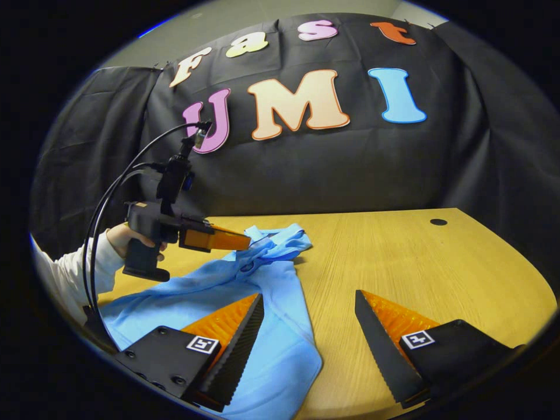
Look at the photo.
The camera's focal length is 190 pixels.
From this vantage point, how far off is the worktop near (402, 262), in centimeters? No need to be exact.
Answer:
Depth: 28 cm.
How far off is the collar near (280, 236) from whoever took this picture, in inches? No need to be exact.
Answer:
The depth is 20 in.
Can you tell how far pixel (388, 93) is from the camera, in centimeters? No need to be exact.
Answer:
Somewhere near 45 cm.
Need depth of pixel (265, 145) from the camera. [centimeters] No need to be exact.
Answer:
Maybe 66 cm.
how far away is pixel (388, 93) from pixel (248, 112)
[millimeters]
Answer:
I get 525 mm.
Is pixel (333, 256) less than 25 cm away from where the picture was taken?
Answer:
no
